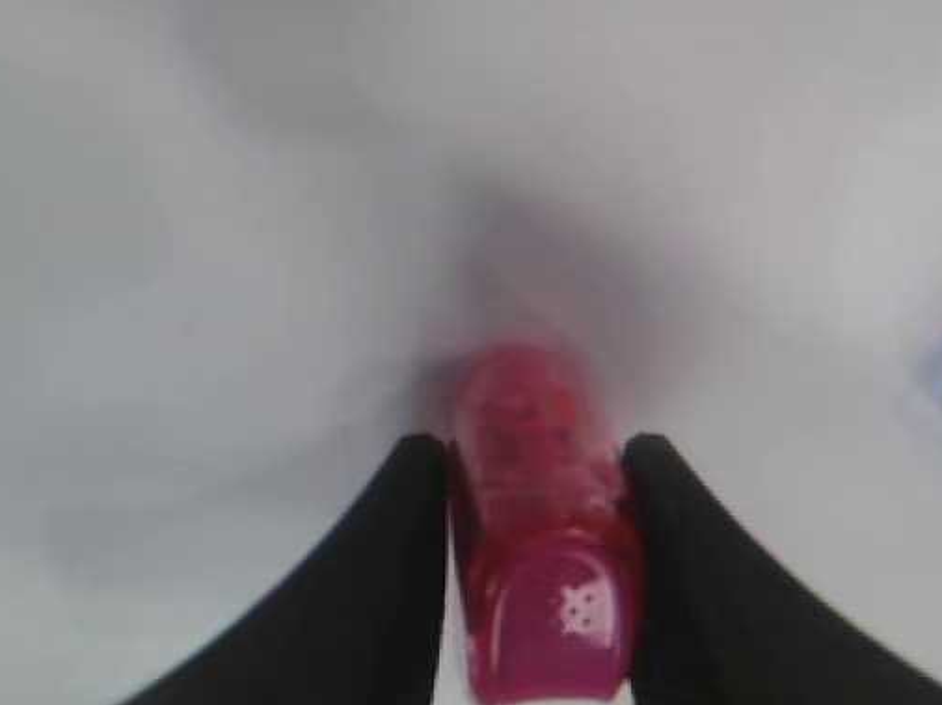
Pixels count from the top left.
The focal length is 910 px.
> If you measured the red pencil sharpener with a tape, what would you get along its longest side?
4.3 centimeters
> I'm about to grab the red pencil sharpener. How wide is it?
1.9 centimeters
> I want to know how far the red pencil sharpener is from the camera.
9.1 centimeters
